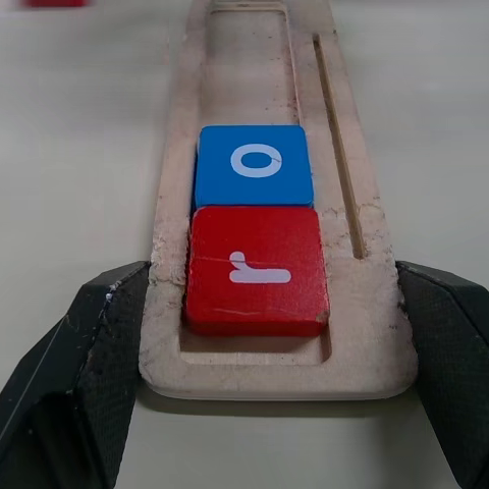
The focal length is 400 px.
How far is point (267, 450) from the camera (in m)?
0.080
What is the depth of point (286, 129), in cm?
11.8
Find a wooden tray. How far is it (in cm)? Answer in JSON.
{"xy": [262, 61], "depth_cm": 15.5}
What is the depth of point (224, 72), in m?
0.150
